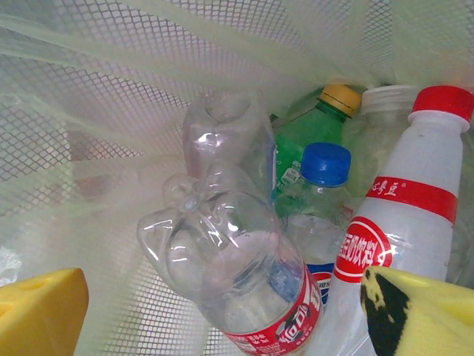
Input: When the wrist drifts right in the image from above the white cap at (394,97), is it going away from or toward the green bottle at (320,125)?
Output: away from
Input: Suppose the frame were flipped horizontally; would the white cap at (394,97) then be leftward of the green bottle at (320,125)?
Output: yes
